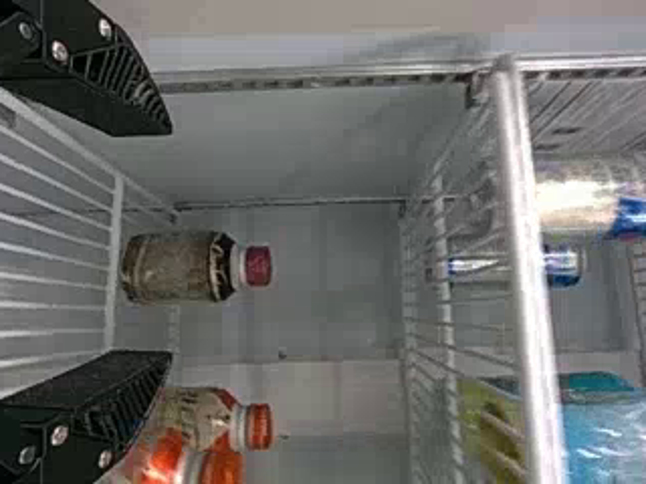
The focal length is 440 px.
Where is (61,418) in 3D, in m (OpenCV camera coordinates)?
(-0.066, 0.045, 0.111)

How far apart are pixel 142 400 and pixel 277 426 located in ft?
1.303

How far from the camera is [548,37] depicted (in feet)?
0.750

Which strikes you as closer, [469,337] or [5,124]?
[5,124]

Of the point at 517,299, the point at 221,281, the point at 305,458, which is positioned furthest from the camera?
the point at 305,458

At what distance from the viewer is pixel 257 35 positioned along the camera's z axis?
0.220 meters

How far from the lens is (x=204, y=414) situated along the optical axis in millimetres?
358

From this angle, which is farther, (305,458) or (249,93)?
(305,458)

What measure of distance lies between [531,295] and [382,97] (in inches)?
6.12

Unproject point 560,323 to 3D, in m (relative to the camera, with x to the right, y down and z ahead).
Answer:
(0.293, 0.101, 0.537)

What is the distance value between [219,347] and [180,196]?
0.188m

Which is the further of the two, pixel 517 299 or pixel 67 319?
pixel 67 319

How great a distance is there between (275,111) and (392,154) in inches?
4.98

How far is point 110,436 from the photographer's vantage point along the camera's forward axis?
0.425ft

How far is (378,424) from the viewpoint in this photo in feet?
1.661

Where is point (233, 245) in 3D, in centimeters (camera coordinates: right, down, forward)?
(-8.1, 0.3, 39.6)

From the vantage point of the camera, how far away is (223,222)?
551 mm

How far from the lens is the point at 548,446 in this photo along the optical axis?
182mm

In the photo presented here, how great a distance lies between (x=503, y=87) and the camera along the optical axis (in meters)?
0.209

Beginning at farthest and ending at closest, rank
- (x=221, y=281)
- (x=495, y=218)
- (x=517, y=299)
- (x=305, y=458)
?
1. (x=305, y=458)
2. (x=221, y=281)
3. (x=495, y=218)
4. (x=517, y=299)

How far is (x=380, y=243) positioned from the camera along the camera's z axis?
1.793 ft

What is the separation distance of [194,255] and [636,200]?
0.317 m

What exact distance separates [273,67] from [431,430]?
0.367 metres
